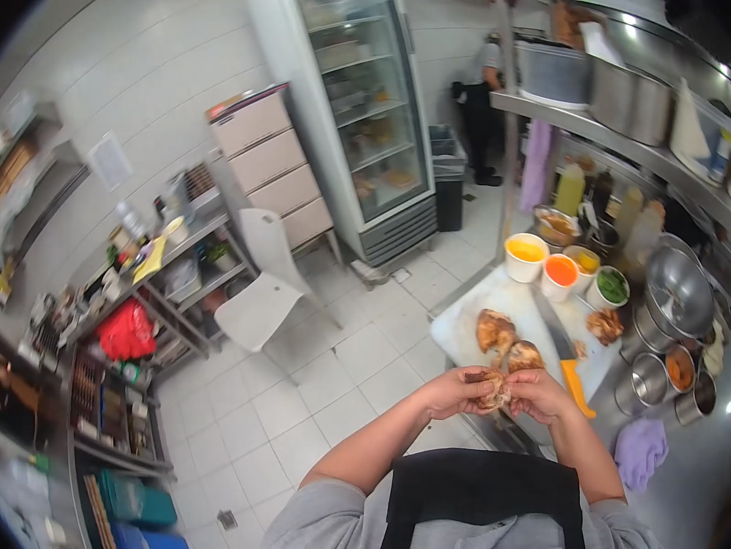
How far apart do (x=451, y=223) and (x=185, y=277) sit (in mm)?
1769

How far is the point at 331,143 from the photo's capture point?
1134 mm

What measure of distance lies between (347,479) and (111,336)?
174.2 cm

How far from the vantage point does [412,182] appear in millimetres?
1698

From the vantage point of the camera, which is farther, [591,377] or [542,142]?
[542,142]

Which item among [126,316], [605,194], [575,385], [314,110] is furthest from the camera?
[126,316]

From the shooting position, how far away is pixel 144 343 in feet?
4.118

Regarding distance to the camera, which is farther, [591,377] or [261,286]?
[261,286]

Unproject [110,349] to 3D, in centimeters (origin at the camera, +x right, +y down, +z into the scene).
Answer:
(-160.2, 44.5, 116.3)

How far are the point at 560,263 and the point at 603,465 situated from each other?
0.448 m

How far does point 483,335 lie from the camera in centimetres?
54.5

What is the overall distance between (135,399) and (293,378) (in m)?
1.200

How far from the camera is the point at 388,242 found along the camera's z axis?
5.631 ft

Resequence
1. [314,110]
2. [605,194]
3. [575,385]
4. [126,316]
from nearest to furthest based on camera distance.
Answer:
[575,385], [605,194], [314,110], [126,316]

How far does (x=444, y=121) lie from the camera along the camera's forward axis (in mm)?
2163

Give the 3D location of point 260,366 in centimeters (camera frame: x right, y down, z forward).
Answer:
(-66.9, 57.6, 163.2)

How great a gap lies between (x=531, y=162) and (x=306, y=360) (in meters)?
1.499

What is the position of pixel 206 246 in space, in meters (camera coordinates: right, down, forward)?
(-0.965, -0.176, 1.506)

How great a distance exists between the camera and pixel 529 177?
685 mm

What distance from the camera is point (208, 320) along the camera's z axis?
1.819m

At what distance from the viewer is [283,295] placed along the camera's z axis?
54.06 inches

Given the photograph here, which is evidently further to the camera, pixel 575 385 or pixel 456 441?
pixel 456 441

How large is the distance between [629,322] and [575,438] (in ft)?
1.247
